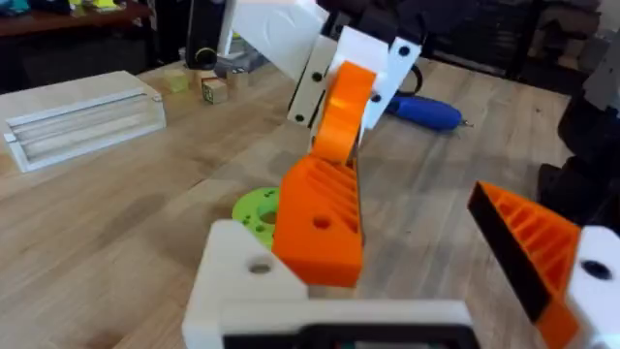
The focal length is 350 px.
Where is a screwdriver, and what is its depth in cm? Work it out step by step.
Location: (431, 112)
Edge pixels: (426, 126), (435, 100)
Span in pixels = √((435 - 426)² + (126 - 100)²) = 28 px
Actual span ≈ 4.5 cm
Depth = focal length · actual span / span in pixels = 350 · 4.5 / 28 = 56.2 cm
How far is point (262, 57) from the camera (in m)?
0.749
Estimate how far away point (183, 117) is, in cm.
55.4
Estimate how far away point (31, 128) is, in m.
0.422
